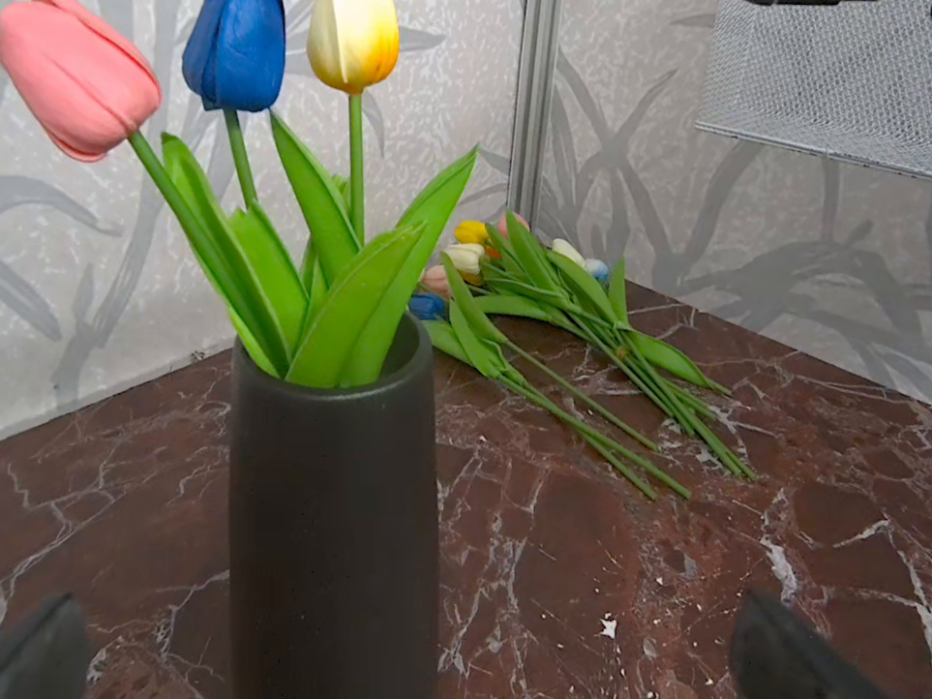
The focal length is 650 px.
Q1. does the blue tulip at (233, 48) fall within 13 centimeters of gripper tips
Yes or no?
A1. no

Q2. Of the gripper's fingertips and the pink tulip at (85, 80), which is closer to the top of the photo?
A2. the pink tulip at (85, 80)

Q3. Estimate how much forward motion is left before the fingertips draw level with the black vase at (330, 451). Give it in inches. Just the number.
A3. 4

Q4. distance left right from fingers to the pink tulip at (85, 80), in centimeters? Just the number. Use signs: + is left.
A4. 9

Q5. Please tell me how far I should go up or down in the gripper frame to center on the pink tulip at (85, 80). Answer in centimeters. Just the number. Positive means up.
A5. 5

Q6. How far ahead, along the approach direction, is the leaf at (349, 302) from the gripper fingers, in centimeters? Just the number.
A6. 12

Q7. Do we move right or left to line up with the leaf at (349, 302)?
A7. left

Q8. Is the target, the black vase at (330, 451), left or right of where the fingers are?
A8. left

